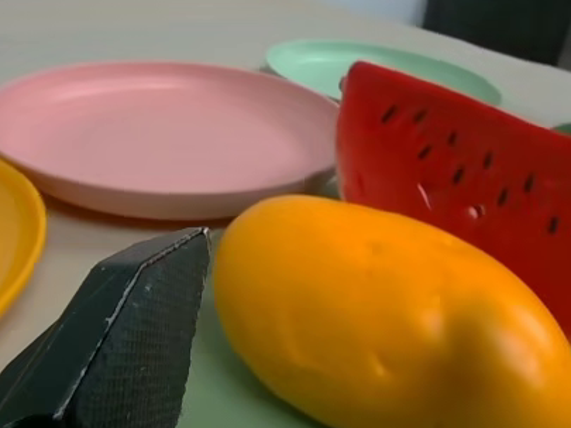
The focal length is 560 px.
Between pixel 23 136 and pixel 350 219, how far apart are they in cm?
21.5

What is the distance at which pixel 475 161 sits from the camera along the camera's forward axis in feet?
0.629

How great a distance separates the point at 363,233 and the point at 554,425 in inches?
2.55

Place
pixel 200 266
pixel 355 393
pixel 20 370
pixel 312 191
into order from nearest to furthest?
pixel 20 370
pixel 200 266
pixel 355 393
pixel 312 191

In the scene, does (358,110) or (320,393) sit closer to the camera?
(320,393)

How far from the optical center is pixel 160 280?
8.1 cm

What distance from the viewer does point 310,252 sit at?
145mm

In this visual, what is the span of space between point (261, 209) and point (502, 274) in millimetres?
71

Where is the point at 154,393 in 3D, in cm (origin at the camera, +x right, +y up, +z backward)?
(-1.7, -2.4, -7.8)

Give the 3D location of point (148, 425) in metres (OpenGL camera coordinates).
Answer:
(-0.018, -0.028, -0.076)

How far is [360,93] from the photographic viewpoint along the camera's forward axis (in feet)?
0.722

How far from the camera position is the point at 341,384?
5.21 inches

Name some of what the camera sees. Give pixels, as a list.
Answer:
- dark cabinet [520,9]

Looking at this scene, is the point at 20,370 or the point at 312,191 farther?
the point at 312,191

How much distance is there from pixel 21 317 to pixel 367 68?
155 mm

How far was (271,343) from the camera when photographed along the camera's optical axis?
0.141 m

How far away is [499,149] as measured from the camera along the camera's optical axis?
188 mm

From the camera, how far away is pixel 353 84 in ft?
0.730
